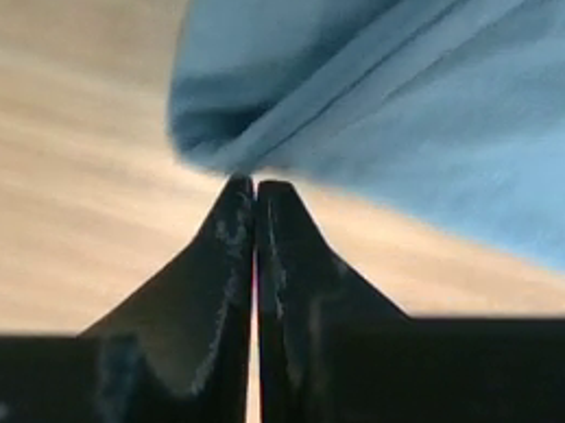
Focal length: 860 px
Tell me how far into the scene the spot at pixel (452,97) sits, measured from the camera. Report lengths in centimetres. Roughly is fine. 13 centimeters
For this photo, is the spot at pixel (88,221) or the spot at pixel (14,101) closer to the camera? the spot at pixel (14,101)
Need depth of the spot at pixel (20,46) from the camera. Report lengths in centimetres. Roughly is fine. 14 centimeters
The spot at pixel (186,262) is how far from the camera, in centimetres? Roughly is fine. 11 centimeters
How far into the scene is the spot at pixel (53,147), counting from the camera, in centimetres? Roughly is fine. 16 centimeters
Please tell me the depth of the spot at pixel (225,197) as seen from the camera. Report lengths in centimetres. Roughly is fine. 13 centimeters
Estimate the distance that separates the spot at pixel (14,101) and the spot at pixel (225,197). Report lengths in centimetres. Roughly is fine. 5 centimeters
